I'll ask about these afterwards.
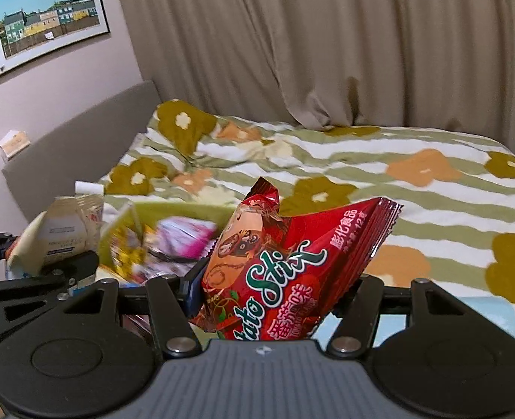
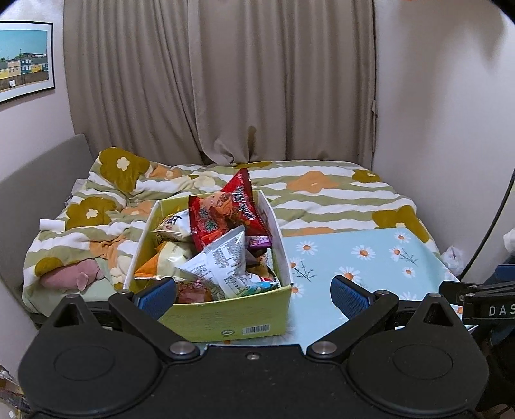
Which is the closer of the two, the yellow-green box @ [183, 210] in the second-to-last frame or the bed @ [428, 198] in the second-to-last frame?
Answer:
The closer one is the yellow-green box.
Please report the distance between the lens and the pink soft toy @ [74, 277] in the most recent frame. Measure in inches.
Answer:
It's about 27.3 in away.
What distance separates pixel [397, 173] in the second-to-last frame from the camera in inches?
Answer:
That's 34.6 in.
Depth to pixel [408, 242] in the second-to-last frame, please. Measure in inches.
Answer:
26.2 in from the camera.
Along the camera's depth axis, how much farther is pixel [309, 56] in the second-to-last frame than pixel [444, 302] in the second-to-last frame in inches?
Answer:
I'd say 42.9 in.
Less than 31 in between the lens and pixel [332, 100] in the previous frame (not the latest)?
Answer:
No
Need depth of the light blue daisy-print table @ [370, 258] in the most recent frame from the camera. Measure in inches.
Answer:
I'd say 20.6 in.
